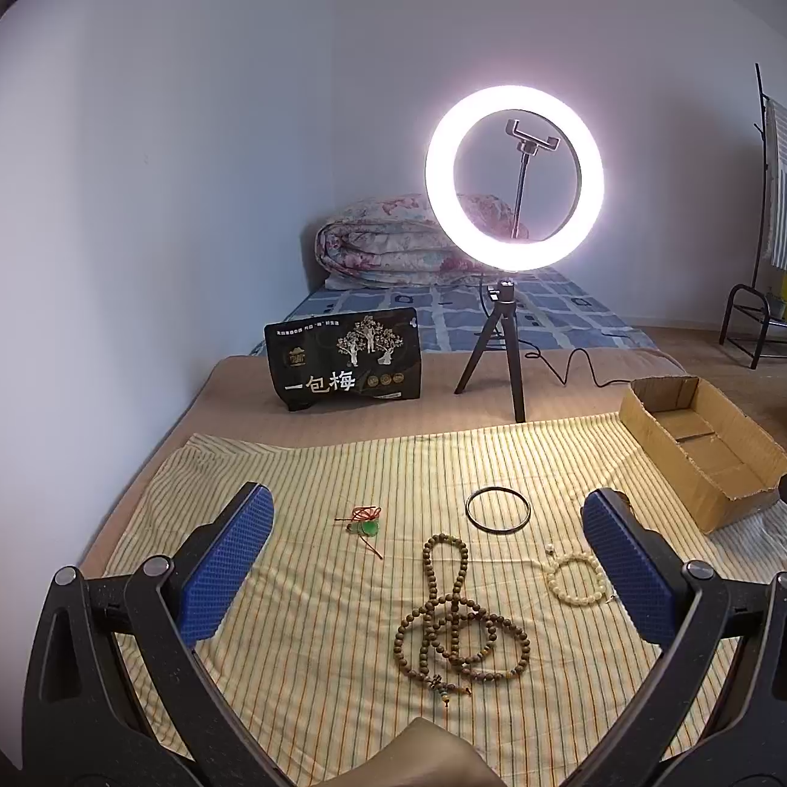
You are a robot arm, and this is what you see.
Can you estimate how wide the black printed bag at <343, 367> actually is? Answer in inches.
4.7
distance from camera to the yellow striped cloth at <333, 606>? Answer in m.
0.282
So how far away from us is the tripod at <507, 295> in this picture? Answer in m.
0.510
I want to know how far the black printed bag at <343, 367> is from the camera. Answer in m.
0.548
